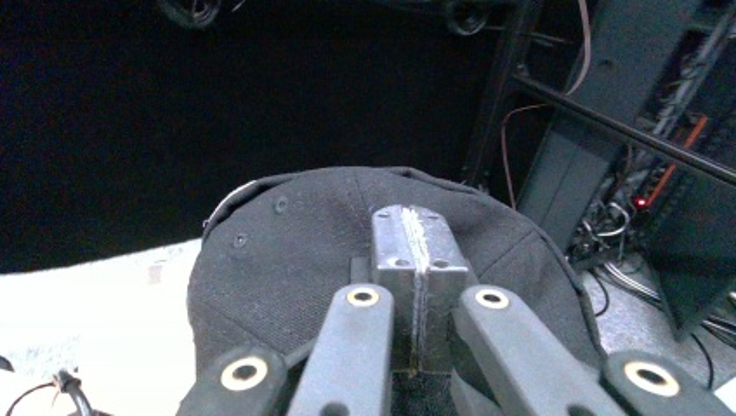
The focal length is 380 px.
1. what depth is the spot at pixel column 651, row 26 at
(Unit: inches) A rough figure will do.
40 inches
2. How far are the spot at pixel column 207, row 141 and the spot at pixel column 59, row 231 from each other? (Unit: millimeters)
496 millimeters
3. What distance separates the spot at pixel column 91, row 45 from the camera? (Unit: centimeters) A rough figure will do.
87 centimeters
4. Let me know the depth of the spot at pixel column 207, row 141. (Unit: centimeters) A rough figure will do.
112 centimeters
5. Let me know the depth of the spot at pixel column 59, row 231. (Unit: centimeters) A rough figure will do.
109 centimeters
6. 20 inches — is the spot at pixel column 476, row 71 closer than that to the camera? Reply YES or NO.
NO
